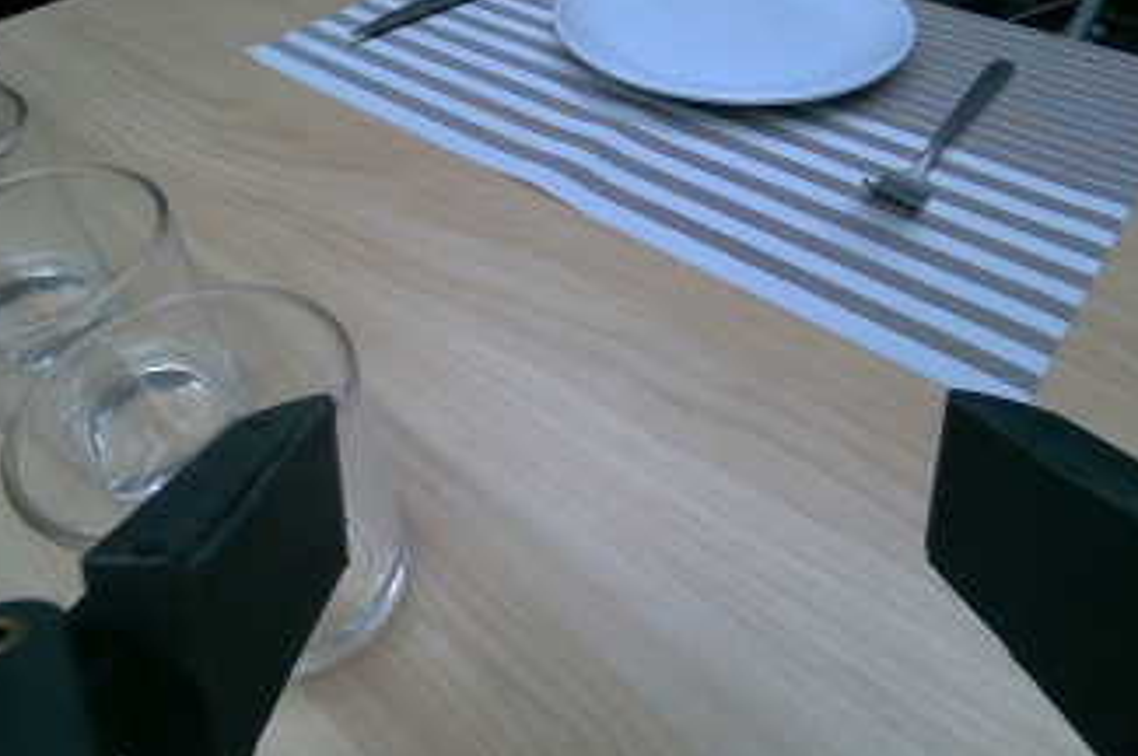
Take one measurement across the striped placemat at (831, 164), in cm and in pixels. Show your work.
Actual size ≈ 44.9 cm
Edges: (307, 25), (1116, 241)
Size in the image = √((1116 - 307)² + (241 - 25)²) = 837 px
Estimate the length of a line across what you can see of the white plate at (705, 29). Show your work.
Actual size ≈ 19.4 cm
Edges: (558, 31), (912, 31)
Size in the image = 912 - 558 = 354 px
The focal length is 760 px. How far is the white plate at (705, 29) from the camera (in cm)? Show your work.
Distance from the camera = focal length × actual size / size in the image = 760 × 19.4 / 354 = 41.6 cm
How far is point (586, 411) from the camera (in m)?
0.266
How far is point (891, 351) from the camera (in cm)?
28.2
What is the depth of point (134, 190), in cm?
22.6
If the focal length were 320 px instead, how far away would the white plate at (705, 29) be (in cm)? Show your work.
Distance from the camera = focal length × actual size / size in the image = 320 × 19.4 / 354 = 17.5 cm
